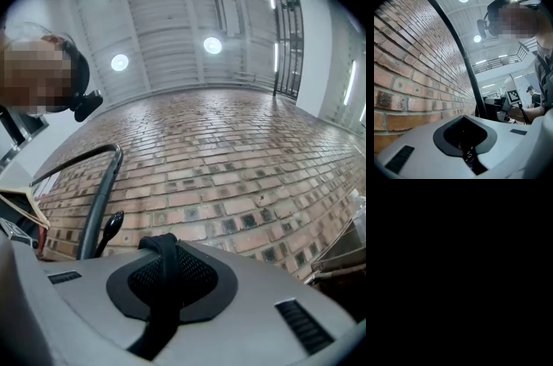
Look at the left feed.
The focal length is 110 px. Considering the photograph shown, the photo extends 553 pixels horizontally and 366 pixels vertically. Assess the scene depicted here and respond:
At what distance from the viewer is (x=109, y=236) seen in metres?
0.122

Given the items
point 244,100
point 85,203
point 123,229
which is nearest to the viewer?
point 123,229

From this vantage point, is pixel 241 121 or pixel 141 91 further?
pixel 141 91

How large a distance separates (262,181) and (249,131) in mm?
481

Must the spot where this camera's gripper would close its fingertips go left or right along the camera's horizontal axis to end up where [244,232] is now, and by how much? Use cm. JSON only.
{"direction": "right", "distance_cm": 20.5}

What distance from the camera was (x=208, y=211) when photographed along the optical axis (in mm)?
353

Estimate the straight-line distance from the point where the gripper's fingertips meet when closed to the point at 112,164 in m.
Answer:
0.196

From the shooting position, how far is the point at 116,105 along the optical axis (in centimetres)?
287.3

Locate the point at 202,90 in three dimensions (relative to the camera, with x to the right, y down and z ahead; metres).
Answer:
(0.551, -2.451, 2.327)

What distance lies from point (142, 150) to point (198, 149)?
0.345 m

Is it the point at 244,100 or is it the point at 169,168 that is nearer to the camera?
the point at 169,168

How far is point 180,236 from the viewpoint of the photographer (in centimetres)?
30.9

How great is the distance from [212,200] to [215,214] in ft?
0.178

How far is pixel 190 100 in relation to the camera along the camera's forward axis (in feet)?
4.820

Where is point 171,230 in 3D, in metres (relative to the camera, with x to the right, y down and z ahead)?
(-0.034, 0.151, 0.325)

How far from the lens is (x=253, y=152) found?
52.5cm

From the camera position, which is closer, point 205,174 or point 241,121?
point 205,174

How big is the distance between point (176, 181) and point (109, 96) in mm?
4822

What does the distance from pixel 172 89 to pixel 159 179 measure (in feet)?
13.347

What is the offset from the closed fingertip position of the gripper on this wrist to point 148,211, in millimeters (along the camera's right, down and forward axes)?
(-112, 51, 267)

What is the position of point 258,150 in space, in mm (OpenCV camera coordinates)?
(426, -181, 531)

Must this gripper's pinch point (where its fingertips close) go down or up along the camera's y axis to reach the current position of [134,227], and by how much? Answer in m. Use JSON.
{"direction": "down", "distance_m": 0.102}

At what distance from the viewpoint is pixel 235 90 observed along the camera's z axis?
2210 millimetres

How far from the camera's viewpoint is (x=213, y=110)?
1002mm

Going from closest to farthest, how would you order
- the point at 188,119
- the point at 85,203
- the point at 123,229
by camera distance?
the point at 123,229 < the point at 85,203 < the point at 188,119

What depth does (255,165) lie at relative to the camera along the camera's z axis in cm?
46.2

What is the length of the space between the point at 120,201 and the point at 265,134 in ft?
3.256
